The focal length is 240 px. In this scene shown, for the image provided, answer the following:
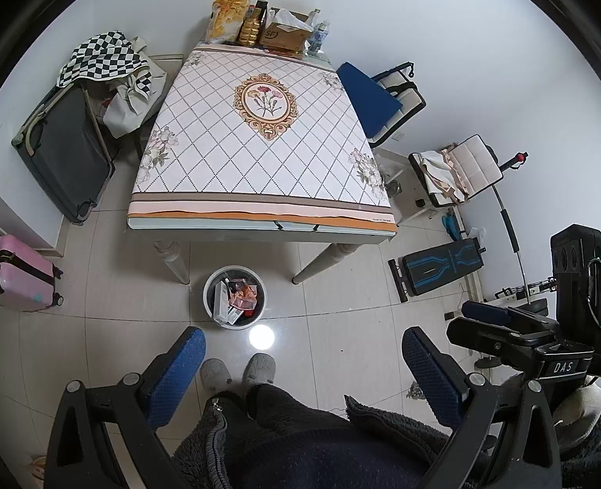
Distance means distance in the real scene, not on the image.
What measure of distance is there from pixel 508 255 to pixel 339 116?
1892 millimetres

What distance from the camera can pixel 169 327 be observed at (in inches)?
36.04

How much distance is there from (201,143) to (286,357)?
3.210ft

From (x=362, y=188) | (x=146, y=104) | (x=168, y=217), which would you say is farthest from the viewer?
(x=146, y=104)

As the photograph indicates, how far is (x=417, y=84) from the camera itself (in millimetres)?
1191

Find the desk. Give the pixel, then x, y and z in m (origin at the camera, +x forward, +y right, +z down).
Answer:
(261, 212), at (0.503, -0.084, -0.069)

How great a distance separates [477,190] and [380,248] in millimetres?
901

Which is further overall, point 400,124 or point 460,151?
point 460,151

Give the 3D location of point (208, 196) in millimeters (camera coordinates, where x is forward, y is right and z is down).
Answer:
(474, -195, -104)

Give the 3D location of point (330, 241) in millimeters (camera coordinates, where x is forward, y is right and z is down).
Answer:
(618, 78, -8)

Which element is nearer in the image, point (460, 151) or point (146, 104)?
point (146, 104)

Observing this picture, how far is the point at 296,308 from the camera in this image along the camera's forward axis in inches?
46.28

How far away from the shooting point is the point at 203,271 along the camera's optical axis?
1.078 metres

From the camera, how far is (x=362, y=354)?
1207mm

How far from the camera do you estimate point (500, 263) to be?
5.127 ft

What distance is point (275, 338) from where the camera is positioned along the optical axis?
108.1 cm

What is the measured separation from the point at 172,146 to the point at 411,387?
172.5 cm

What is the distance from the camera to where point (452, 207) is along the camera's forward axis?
1.988 meters
